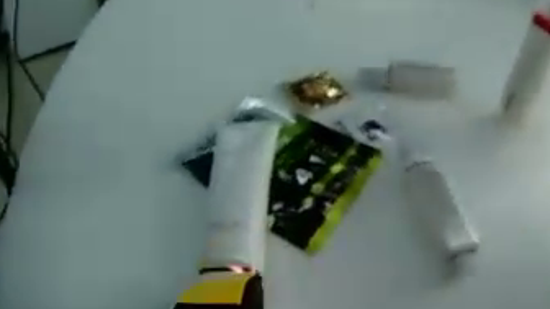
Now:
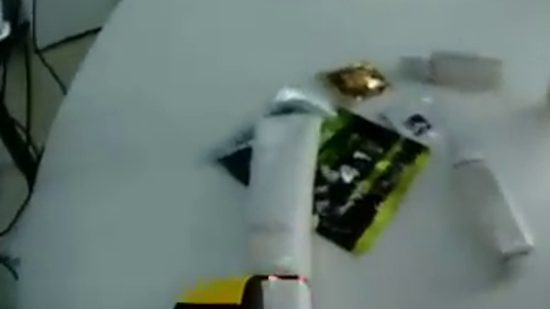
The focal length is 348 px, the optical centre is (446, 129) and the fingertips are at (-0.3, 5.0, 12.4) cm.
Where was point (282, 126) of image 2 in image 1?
[243, 133]
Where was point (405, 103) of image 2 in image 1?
[360, 110]
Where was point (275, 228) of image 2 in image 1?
[233, 228]
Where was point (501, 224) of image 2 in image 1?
[449, 223]
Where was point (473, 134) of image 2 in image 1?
[425, 139]
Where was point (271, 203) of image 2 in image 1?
[230, 205]
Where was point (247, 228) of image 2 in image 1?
[207, 228]
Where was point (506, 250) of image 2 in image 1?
[453, 248]
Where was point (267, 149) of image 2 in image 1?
[228, 154]
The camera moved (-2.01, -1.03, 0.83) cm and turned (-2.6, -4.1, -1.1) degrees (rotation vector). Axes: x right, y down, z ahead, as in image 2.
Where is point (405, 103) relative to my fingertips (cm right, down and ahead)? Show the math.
Match in image 1: (360, 110)
Lens distortion: small
With the camera's turn undone = (360, 110) rotated by (2.6, 4.1, 1.1) degrees = (386, 93)
Parallax in x = 386 − 405 = -19 px
Pixels from centre = 386 − 446 = -60 px
Depth = (focal length × move right − pixels from centre × move ahead) ÷ parallax = (348 × (-2.01) − (-60) × 0.83) ÷ (-19) = (-699.48 − (-49.8)) ÷ (-19) = -649.68 ÷ (-19) = 34.2 cm
Right of the camera = (x − centre x) × depth ÷ focal length = (405 − 446) × 34.2 ÷ 348 = -4.0 cm
Down from the camera = (y − centre y) × depth ÷ focal length = (103 − 129) × 34.2 ÷ 348 = -2.6 cm
Offset = (right, down, depth) − fingertips = (-4.0, -2.6, 34.2) − (-0.3, 5.0, 12.4) = (-3.7, -7.6, 21.8) cm
Would the fingertips close on that exact spot? no
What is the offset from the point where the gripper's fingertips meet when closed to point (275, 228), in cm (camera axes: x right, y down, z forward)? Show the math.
Match in image 1: (233, 228)
Lens distortion: too large to triangulate
Depth by eye ≈ 18.6 cm
Right of the camera ≈ -10.3 cm
Down from the camera ≈ 6.0 cm
Offset = (right, down, depth) − fingertips = (-10.3, 6.0, 18.6) − (-0.3, 5.0, 12.4) = (-10.0, 1.0, 6.2) cm
Would the fingertips close on that exact spot? no
